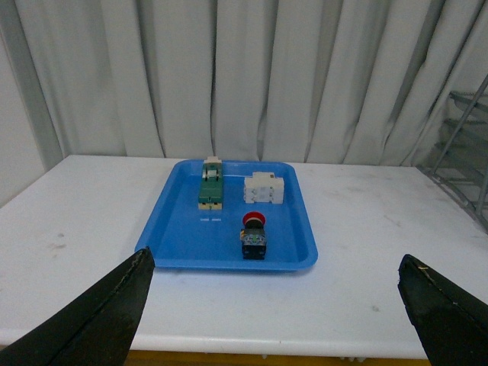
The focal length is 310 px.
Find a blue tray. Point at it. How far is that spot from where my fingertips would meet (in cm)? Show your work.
Where the fingertips would meet: pixel (270, 251), depth ~ 10.2 cm
Blue tray: pixel (187, 236), depth ~ 50.8 cm
Ahead = object depth - fingertip depth = 50.8 - 10.2 = 40.6 cm
Right of the fingertips ~ -10.3 cm
Down from the fingertips ~ 6.1 cm
Total distance = sqrt(ahead**2 + right**2 + down**2) = sqrt(40.6**2 + (-10.3)**2 + 6.1**2) = 42.3 cm
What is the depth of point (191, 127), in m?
0.71
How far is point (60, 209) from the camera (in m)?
0.57
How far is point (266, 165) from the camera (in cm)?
67.9
